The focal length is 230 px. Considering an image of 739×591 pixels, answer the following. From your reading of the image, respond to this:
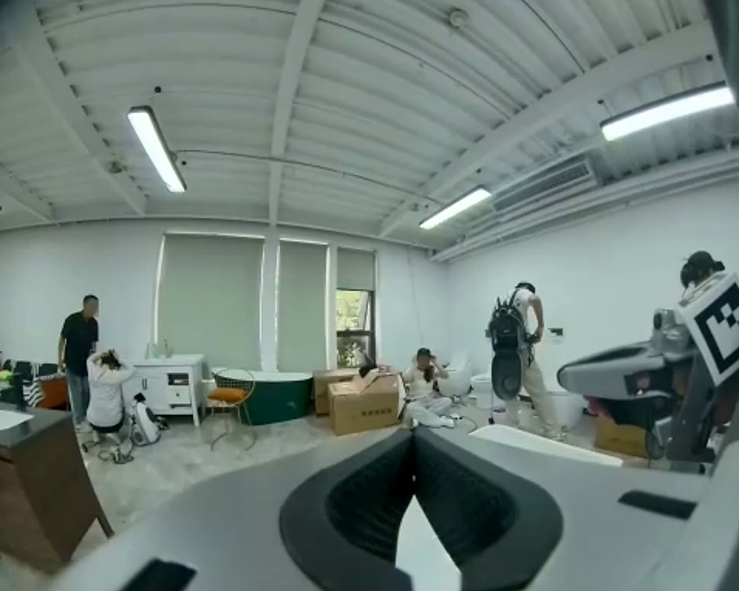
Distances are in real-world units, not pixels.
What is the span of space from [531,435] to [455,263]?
4.109 meters

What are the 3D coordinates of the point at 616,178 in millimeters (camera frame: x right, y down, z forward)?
(2978, -1632, 1813)

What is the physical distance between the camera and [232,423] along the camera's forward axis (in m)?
2.631

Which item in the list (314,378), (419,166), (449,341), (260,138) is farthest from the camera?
(449,341)

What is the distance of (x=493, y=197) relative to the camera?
278.4cm

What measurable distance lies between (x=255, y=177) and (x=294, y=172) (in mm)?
498

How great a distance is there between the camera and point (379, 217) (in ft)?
12.892

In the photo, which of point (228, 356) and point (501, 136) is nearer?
point (501, 136)

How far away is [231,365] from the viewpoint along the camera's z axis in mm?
3264

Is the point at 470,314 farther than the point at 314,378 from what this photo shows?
Yes

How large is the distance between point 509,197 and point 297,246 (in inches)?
129.45

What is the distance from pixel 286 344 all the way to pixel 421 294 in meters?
2.727

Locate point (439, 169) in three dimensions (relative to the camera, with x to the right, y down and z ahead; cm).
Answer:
(78.1, -152.6, 255.3)

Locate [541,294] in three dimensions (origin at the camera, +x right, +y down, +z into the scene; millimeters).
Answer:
(2501, -66, 2839)

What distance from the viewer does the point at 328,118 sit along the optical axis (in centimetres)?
191.5

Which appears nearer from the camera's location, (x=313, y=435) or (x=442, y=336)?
(x=313, y=435)

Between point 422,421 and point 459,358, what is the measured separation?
1.738 meters

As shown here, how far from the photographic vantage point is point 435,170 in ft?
8.543

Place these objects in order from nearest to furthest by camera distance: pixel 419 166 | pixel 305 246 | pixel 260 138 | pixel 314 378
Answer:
1. pixel 260 138
2. pixel 419 166
3. pixel 314 378
4. pixel 305 246

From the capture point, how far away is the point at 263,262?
3.644 meters

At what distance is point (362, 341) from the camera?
4381mm

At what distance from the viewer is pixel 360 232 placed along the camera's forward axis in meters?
4.057

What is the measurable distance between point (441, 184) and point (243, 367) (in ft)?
12.108
